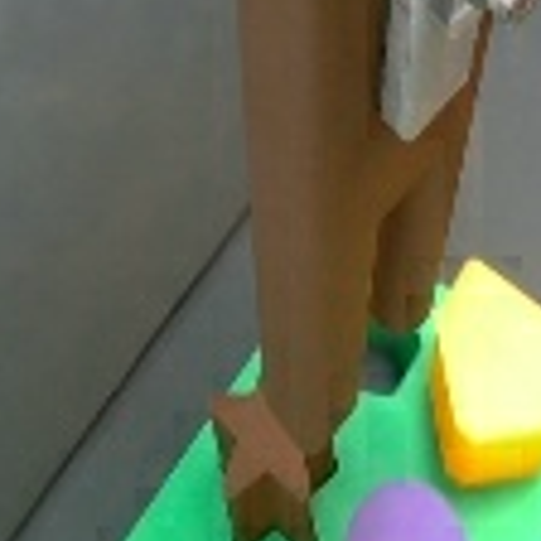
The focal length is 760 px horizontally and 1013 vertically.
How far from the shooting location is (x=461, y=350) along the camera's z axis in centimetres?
33.3

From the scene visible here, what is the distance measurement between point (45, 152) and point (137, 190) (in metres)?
0.06

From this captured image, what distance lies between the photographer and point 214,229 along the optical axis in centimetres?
47.6

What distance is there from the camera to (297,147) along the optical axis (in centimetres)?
14.9

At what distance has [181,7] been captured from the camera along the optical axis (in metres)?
0.46

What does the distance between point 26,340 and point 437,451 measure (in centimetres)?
21.9

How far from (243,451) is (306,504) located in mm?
31

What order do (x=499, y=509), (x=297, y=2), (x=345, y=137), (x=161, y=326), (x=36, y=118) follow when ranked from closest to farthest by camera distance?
(x=297, y=2) < (x=345, y=137) < (x=499, y=509) < (x=36, y=118) < (x=161, y=326)

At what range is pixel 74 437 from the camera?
431 mm

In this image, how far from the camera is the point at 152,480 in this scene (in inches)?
16.75

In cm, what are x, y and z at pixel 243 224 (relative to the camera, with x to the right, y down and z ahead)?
(-1.7, -2.3, 49.2)

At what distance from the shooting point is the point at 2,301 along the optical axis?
0.41 metres

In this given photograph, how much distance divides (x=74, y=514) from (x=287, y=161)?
1.016 ft

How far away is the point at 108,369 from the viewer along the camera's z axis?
44.0 cm

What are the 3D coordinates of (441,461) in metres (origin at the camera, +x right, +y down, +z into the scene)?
(0.081, 0.067, 0.360)

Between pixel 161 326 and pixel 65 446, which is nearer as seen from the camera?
pixel 65 446

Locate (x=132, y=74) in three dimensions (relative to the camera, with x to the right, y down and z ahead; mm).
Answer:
(-80, -87, 444)

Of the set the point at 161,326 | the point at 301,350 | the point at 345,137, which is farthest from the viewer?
the point at 161,326

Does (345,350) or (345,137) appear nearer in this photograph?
(345,137)

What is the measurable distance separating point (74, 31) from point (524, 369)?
27.5cm

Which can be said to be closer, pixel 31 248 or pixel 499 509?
pixel 499 509

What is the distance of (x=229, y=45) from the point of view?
1.570 feet

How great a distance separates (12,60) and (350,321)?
27.6 cm
